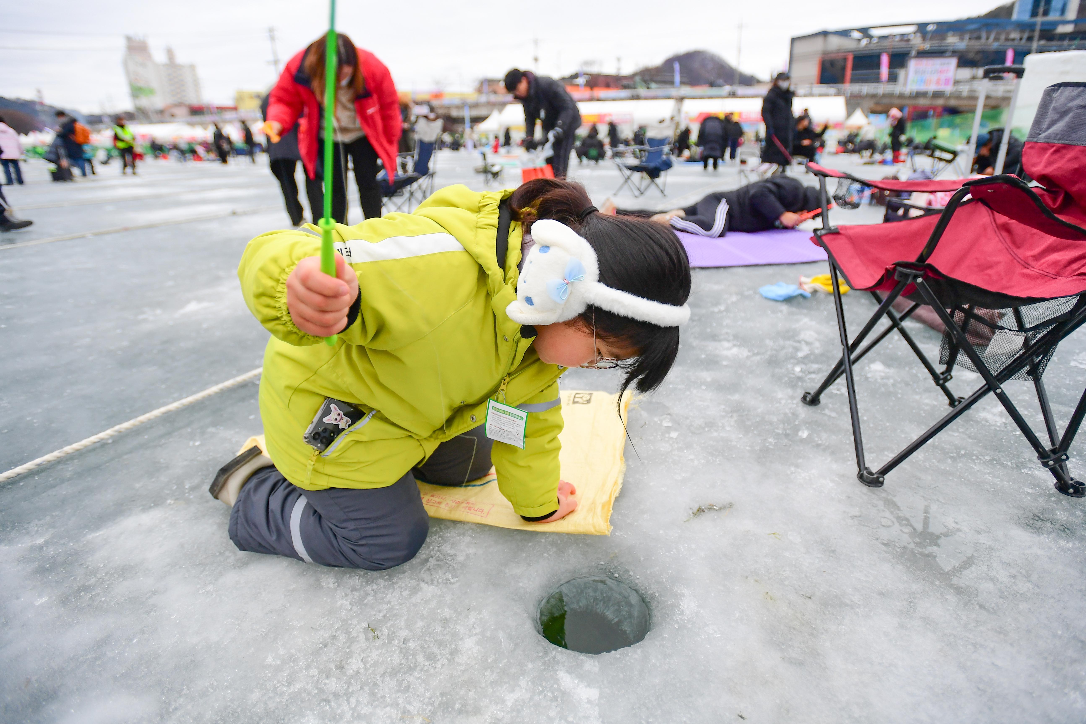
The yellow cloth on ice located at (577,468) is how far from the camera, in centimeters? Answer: It's about 137.1cm away.
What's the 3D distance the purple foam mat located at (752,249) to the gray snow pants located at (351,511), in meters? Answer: About 2.722m, straight-line.
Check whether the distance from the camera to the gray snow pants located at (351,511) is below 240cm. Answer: yes
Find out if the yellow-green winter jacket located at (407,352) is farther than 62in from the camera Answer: no
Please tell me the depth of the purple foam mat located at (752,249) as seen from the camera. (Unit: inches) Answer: 128.5in, roughly.
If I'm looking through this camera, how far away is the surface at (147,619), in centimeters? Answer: 100.2cm, roughly.
